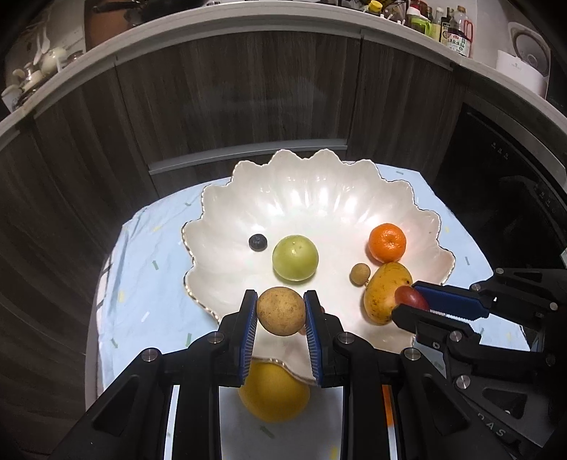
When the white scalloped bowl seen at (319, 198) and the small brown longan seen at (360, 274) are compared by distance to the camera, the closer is the small brown longan.
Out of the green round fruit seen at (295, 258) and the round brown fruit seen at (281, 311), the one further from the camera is the green round fruit.
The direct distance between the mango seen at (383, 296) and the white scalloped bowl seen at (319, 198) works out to 16.7 centimetres.
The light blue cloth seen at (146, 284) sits 22.9 centimetres from the camera.
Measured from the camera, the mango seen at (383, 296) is 18.4 centimetres away.
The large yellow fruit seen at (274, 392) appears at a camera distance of 12.6 centimetres.
